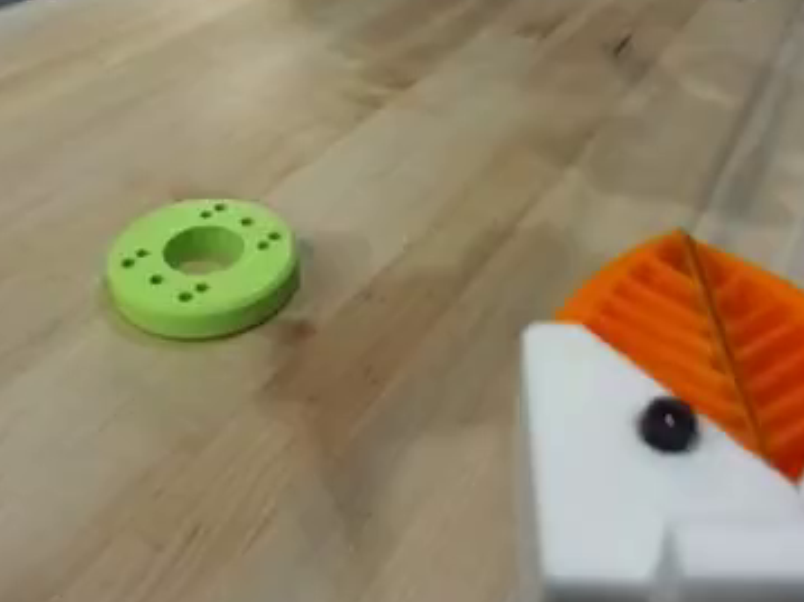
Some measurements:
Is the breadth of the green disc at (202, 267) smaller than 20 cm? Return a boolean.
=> True
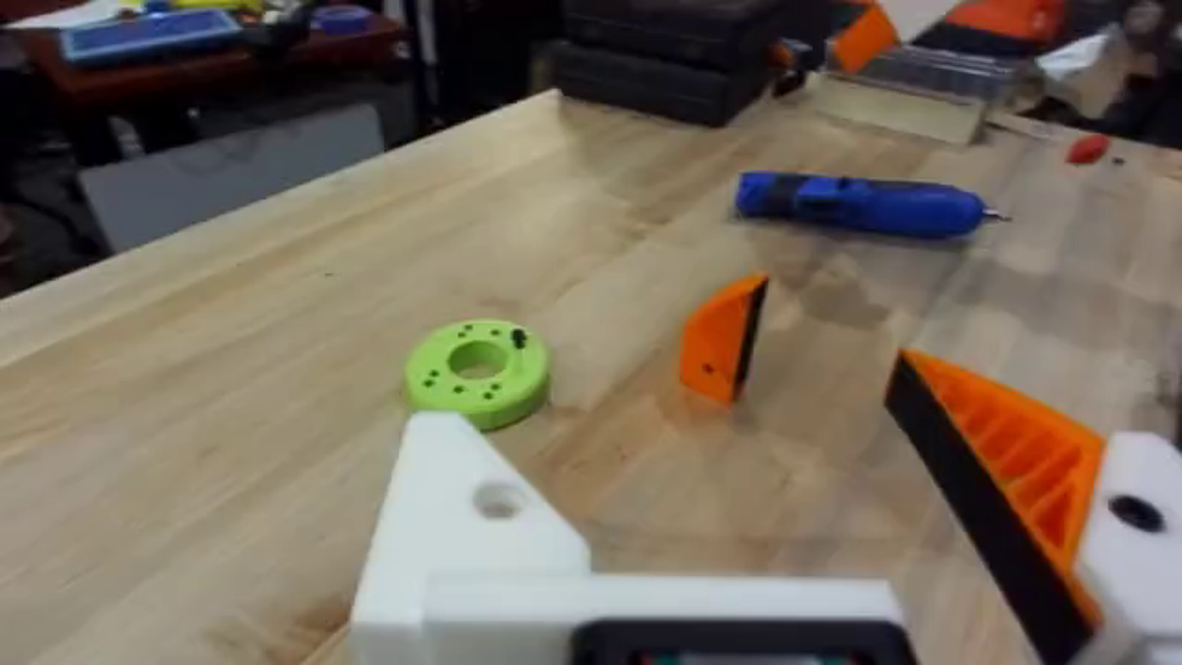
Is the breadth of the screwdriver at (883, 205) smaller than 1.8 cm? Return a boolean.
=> False
